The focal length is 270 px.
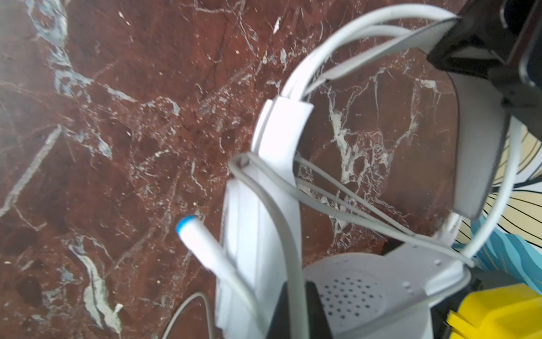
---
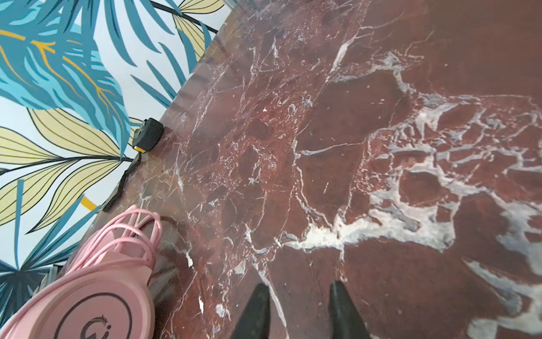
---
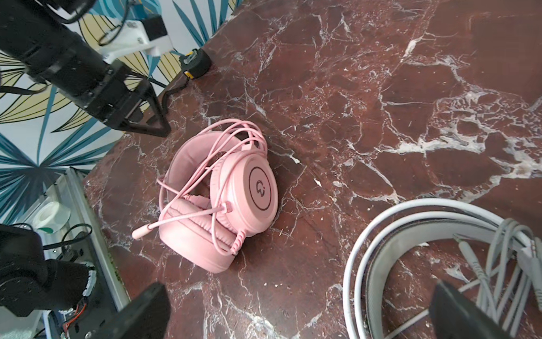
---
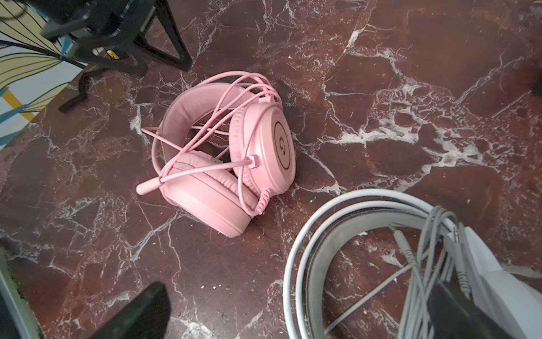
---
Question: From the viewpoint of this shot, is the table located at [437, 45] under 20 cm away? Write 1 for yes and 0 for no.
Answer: 0

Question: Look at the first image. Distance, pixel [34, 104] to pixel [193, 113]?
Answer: around 11.1 cm

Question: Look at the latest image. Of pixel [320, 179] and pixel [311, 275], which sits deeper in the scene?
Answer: pixel [320, 179]

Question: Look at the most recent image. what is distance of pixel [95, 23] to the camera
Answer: around 23.0 cm

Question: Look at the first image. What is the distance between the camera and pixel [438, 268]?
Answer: around 17.9 cm

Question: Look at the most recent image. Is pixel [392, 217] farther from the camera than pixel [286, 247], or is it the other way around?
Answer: pixel [286, 247]

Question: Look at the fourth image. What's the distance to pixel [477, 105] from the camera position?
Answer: around 29.7 cm

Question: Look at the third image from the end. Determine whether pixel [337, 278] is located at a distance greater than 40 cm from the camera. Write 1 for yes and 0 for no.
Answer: 0

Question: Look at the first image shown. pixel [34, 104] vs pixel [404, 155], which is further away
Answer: pixel [404, 155]

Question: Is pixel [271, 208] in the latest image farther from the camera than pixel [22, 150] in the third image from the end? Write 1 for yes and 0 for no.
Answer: 0

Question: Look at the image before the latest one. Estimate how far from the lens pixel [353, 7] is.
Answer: around 47.2 cm

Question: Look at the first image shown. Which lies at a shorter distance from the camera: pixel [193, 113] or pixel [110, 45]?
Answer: pixel [110, 45]

